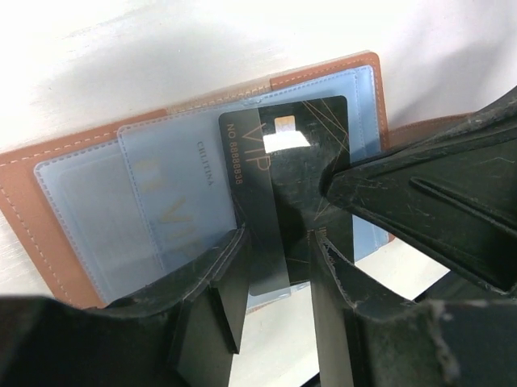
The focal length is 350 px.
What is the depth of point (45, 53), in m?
0.106
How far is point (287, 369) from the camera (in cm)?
20.0
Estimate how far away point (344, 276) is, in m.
0.092
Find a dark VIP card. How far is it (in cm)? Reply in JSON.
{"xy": [285, 140], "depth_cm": 14.9}
